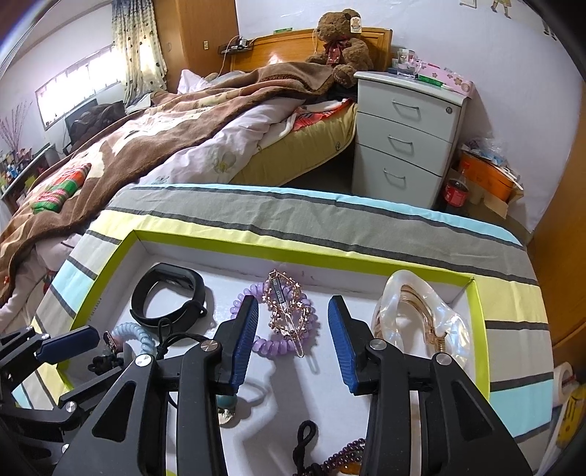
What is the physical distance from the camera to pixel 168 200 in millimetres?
245

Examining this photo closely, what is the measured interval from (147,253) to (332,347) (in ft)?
0.583

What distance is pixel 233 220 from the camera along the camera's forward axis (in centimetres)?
20.7

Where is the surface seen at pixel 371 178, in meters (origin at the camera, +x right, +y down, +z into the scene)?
(0.338, -0.284, 0.874)

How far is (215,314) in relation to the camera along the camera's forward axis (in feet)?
0.469

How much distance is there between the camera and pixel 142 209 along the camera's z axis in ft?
0.792

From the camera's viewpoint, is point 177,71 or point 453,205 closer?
point 453,205

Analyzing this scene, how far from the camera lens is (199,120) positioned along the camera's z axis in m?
0.680

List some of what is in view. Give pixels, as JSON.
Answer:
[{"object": "lilac coil tie", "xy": [273, 338]}]

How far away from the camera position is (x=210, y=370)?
0.066 m

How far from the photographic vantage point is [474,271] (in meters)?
0.149

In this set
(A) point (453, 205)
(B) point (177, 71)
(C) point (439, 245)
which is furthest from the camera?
(B) point (177, 71)

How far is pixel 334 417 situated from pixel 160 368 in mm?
93

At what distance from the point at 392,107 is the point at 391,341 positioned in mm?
797

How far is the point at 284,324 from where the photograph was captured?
0.129m

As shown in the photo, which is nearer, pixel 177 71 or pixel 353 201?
pixel 353 201

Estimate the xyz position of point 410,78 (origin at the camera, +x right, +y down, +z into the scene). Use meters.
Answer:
(0.468, -0.661, 0.608)

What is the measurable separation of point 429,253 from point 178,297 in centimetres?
20.6
